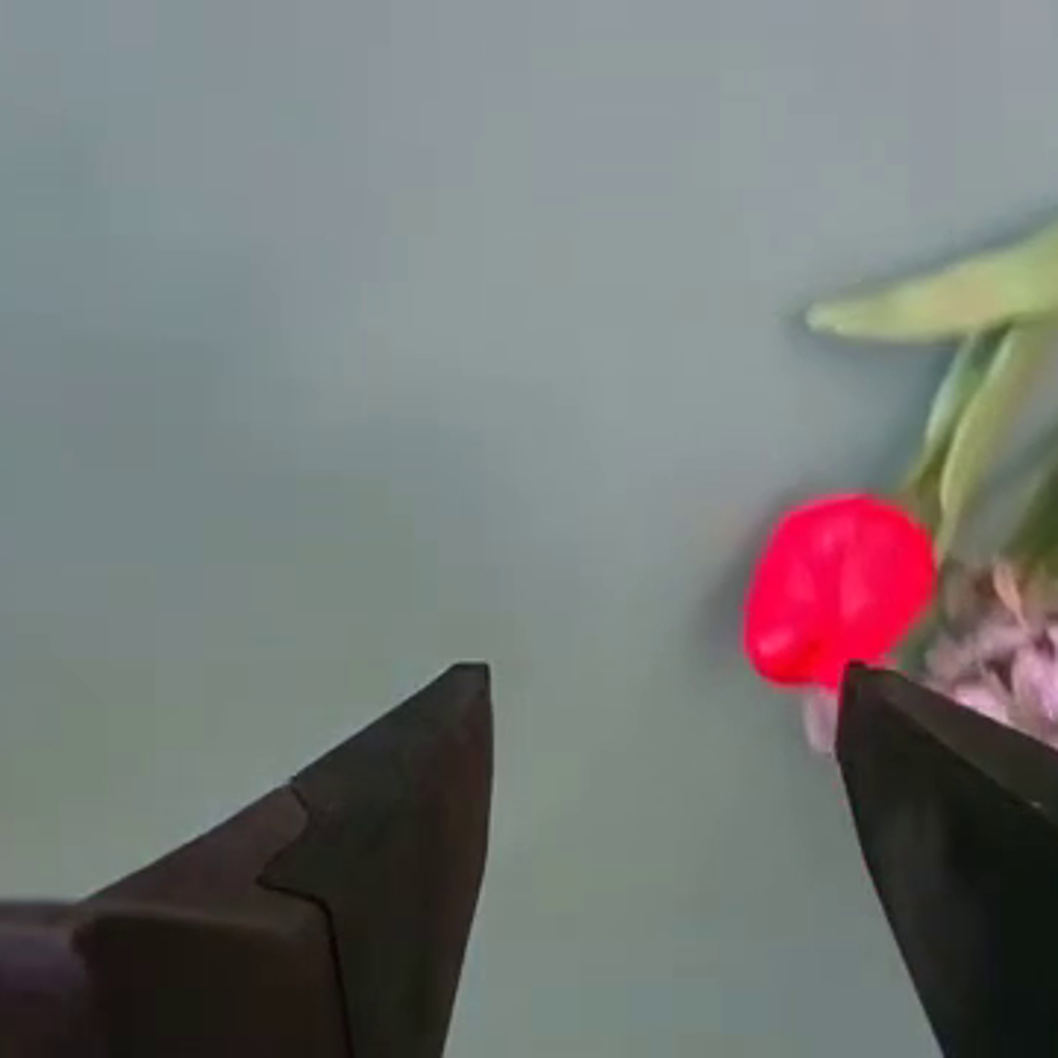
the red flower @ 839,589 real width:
0.032 m.
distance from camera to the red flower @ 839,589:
0.188 m.
